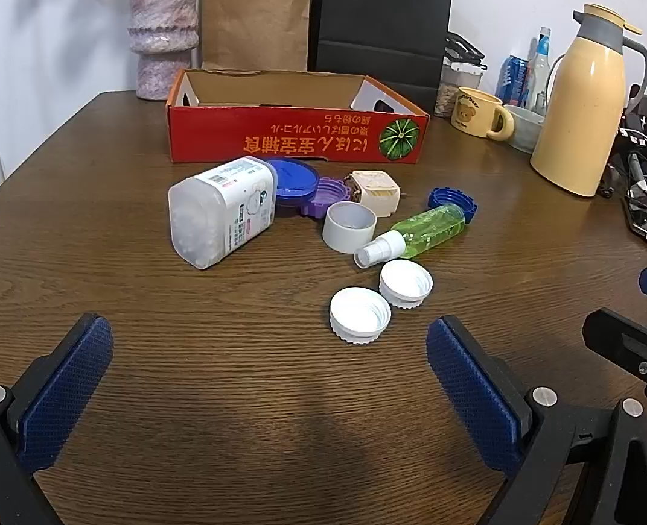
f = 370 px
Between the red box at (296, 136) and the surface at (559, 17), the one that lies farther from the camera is the surface at (559, 17).
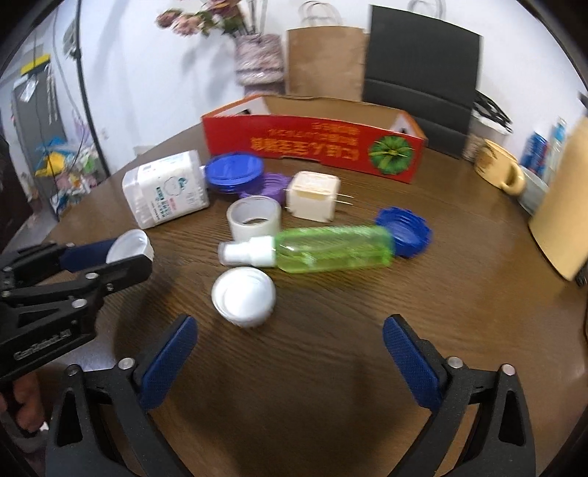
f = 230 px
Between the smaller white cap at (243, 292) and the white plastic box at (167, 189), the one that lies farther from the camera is the white plastic box.
